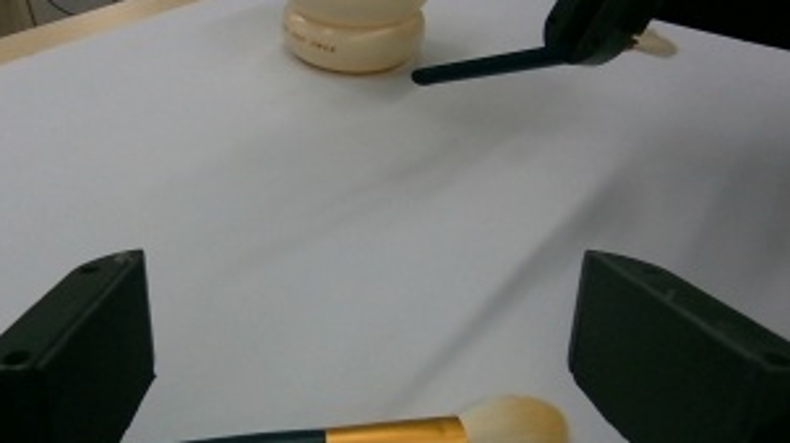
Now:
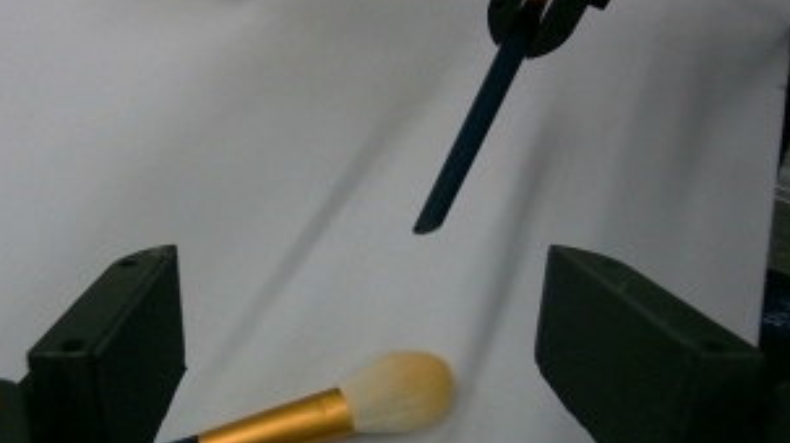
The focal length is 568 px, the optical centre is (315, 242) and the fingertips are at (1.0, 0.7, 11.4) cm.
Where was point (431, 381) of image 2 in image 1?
[546, 425]
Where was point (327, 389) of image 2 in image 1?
[447, 416]
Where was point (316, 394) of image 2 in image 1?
[437, 418]
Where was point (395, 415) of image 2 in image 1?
out of view
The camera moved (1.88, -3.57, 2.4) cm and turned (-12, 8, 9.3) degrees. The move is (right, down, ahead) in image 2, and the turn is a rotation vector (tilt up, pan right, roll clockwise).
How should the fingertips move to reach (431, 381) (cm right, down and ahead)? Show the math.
Same point in image 1: (546, 425)
Lens distortion: small
Corrected for the turn = (546, 425) rotated by (12, -8, -9.3) degrees = (466, 265)
Parallax in y = 265 − 381 = -116 px
Pixels from centre = 265 − 242 = 23 px
Depth = (focal length × move down − pixels from centre × move ahead) / parallax = (568 × (-3.57) − 23 × 2.4) / (-116) = (-2027.76 − 55.2) / (-116) = -2082.96 / (-116) = 18.0 cm
Right of the camera = (x − centre x) × depth / focal length = (431 − 315) × 18.0 / 568 = 3.7 cm
Down from the camera = (y − centre y) × depth / focal length = (381 − 242) × 18.0 / 568 = 4.4 cm
Offset = (right, down, depth) − fingertips = (3.7, 4.4, 18.0) − (1.0, 0.7, 11.4) = (2.7, 3.7, 6.6) cm
Between the fingers? no
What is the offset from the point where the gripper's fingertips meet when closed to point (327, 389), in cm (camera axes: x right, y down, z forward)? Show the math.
Same point in image 1: (447, 416)
Lens distortion: small
Corrected for the turn = (447, 416) rotated by (12, -8, -9.3) degrees = (378, 274)
Parallax in y = 274 − 389 = -115 px
Pixels from centre = 274 − 242 = 32 px
Depth = (focal length × move down − pixels from centre × move ahead) / parallax = (568 × (-3.57) − 32 × 2.4) / (-115) = (-2027.76 − 76.8) / (-115) = -2104.56 / (-115) = 18.3 cm
Right of the camera = (x − centre x) × depth / focal length = (327 − 315) × 18.3 / 568 = 0.4 cm
Down from the camera = (y − centre y) × depth / focal length = (389 − 242) × 18.3 / 568 = 4.7 cm
Offset = (right, down, depth) − fingertips = (0.4, 4.7, 18.3) − (1.0, 0.7, 11.4) = (-0.6, 4.0, 6.9) cm
Between the fingers? no
